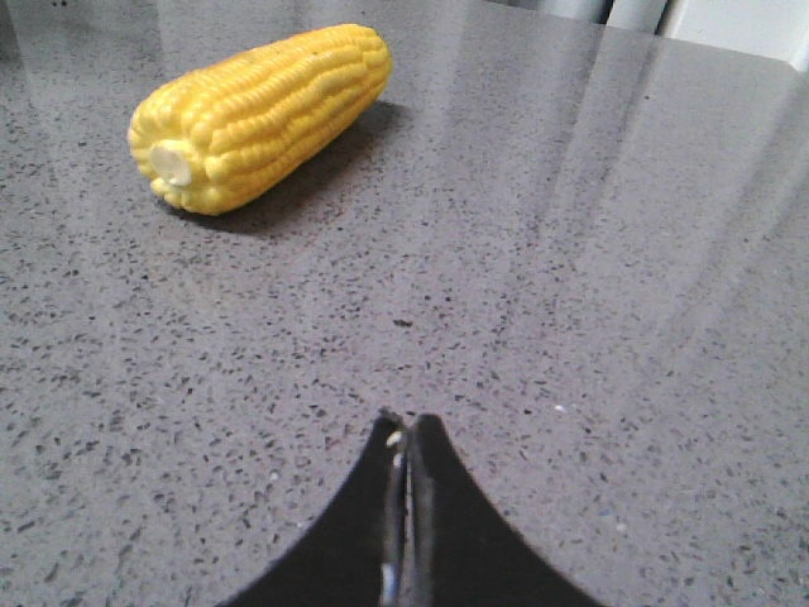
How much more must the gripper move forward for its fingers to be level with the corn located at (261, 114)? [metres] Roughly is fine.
0.13 metres
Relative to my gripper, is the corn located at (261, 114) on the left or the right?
left
